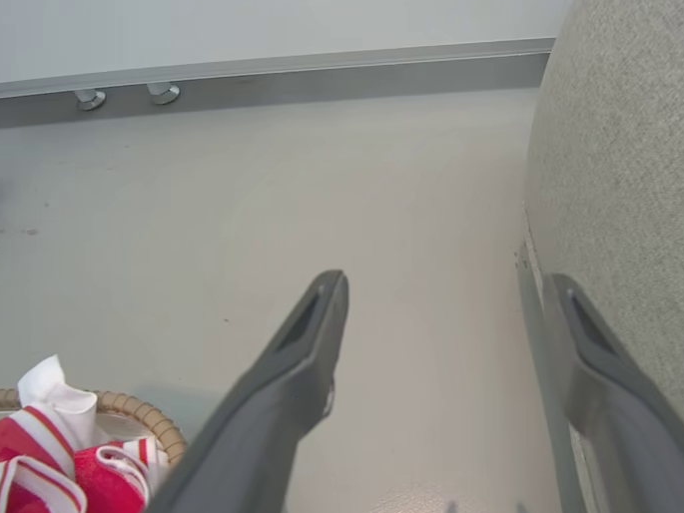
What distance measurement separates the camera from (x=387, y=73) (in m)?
0.638

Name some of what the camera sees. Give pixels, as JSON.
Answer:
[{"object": "wall skirting", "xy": [238, 79]}]

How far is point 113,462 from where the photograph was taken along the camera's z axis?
0.762 ft

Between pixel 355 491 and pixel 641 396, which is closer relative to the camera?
pixel 641 396

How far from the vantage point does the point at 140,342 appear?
0.483 m

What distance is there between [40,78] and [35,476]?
1.745ft

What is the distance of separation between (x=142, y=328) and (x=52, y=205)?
223mm

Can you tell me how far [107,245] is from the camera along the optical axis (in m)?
0.558

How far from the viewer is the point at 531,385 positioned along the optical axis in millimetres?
383

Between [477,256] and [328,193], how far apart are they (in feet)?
0.590

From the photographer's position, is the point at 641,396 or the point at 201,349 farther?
the point at 201,349

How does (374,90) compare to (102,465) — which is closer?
(102,465)

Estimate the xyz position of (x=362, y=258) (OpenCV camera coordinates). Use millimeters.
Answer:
(22, 2, 486)

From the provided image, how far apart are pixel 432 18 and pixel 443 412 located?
0.400 meters

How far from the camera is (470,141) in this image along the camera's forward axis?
546 mm

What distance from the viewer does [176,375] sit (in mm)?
456

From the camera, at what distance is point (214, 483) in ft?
0.218

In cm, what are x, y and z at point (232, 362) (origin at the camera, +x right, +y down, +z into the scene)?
(-9.4, 9.3, 45.3)
